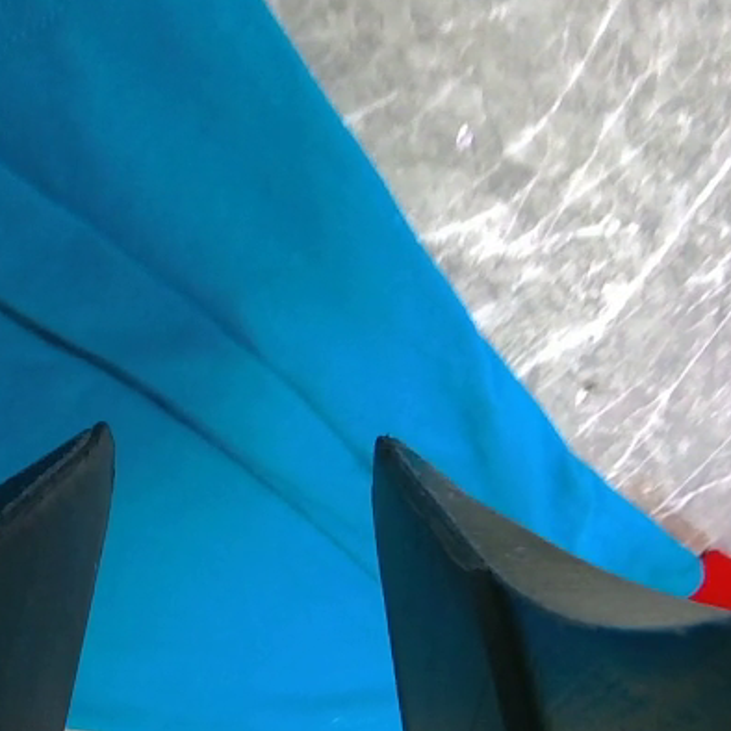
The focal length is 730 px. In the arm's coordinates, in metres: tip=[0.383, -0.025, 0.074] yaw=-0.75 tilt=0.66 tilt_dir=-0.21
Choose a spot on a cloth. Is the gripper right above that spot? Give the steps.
Cloth: at (52, 340)
Going straight down, the gripper lands at: (126, 331)
Offset right in the picture ≈ -0.019 m
Offset up in the picture ≈ 0.003 m
Picture right, in the arm's axes = (cos(yaw), sin(yaw)) = (cos(-0.75), sin(-0.75)) = (0.732, -0.682)
Picture up, in the arm's axes = (-sin(yaw), cos(yaw)) = (0.682, 0.732)
Move = offset right × picture right + offset up × picture up = -0.019 × (0.732, -0.682) + 0.003 × (0.682, 0.732) = (-0.012, 0.015) m
New position = tip + move = (0.383, -0.025) + (-0.012, 0.015) = (0.371, -0.010) m
Length of the move = √((-0.012)² + 0.015²) = 0.019 m
Lined up (within 0.02 m)? 0.019 < 0.02, so yes
